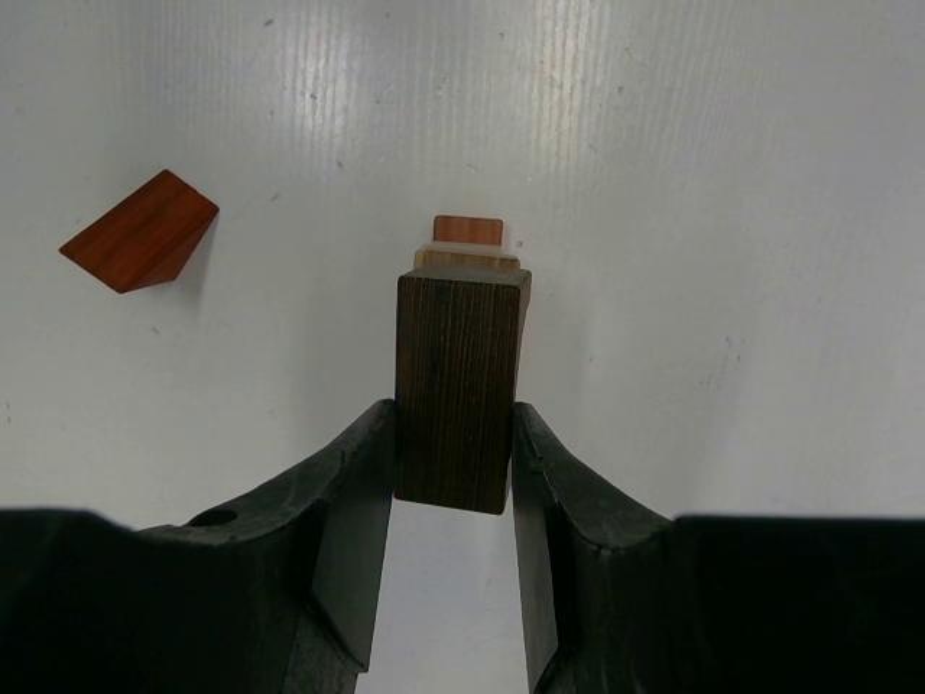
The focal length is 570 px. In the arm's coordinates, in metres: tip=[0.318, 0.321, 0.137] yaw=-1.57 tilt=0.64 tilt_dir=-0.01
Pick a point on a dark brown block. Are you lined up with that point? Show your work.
Dark brown block: pixel (458, 388)
Going straight down, the gripper lands at: (454, 414)
Offset right in the image ≈ 0.001 m
Offset up in the image ≈ 0.009 m
Image right, in the arm's axes = (cos(yaw), sin(yaw)) = (cos(-1.57), sin(-1.57)) = (0.001, -1.000)
Image up, in the arm's axes = (-sin(yaw), cos(yaw)) = (1.000, 0.001)
Move = offset right × image right + offset up × image up = 0.001 × (0.001, -1.000) + 0.009 × (1.000, 0.001) = (0.009, -0.001) m
Goal = tip + move = (0.318, 0.321) + (0.009, -0.001) = (0.327, 0.320) m
Distance to move = √(0.009² + (-0.001)²) = 0.009 m
Lined up (within 0.02 m)? 0.009 < 0.02, so yes
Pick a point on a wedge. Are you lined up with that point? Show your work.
Wedge: pixel (139, 233)
Going straight down, the gripper lands at: (454, 414)
Offset right in the image ≈ -0.135 m
Offset up in the image ≈ 0.044 m
Image right, in the arm's axes = (cos(yaw), sin(yaw)) = (cos(-1.57), sin(-1.57)) = (0.001, -1.000)
Image up, in the arm's axes = (-sin(yaw), cos(yaw)) = (1.000, 0.001)
Move = offset right × image right + offset up × image up = -0.135 × (0.001, -1.000) + 0.044 × (1.000, 0.001) = (0.044, 0.135) m
Goal = tip + move = (0.318, 0.321) + (0.044, 0.135) = (0.362, 0.456) m
Distance to move = √(0.044² + 0.135²) = 0.142 m
Lined up (within 0.02 m)? 0.142 ≥ 0.02, so no
